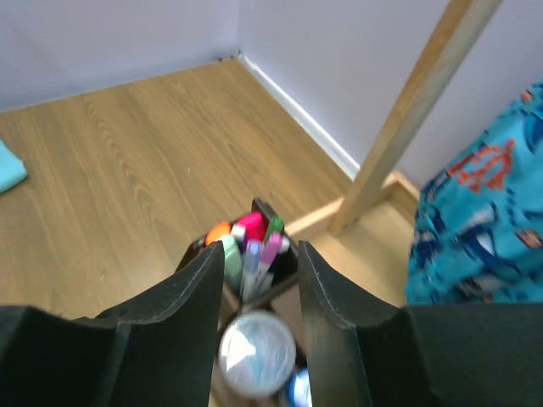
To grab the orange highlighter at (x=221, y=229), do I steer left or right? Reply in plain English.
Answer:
That's left.
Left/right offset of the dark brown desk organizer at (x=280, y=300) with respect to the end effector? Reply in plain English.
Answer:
I'd say 1.2 cm right.
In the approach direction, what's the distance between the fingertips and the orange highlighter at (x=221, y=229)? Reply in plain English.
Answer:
9.5 cm along the approach axis.
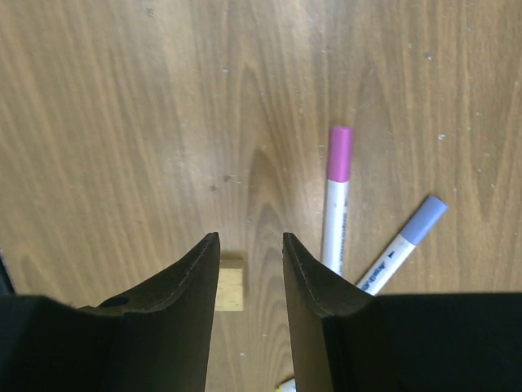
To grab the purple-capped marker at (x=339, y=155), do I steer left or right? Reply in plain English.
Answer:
That's right.
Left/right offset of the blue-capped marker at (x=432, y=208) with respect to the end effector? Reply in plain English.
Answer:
I'd say 10.8 cm right.
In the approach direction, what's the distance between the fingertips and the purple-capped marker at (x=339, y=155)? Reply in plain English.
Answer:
5.3 cm along the approach axis.
